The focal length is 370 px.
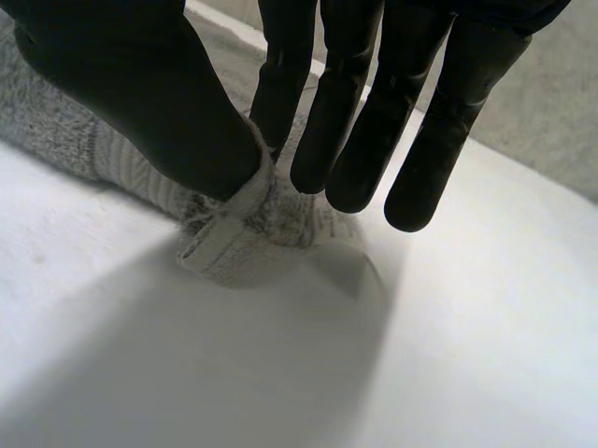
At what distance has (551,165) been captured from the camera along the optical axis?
575 mm

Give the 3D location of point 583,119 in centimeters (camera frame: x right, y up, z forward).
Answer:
(42.6, 15.0, 54.0)

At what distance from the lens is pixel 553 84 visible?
535 mm

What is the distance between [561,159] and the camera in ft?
1.862

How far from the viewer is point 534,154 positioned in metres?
0.578

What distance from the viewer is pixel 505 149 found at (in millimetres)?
591

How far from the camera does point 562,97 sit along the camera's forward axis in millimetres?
538

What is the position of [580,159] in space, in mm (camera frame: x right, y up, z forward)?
(437, 95, 559)

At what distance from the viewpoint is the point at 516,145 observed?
582mm

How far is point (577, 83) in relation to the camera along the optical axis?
525 mm

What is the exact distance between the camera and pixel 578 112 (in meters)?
0.538
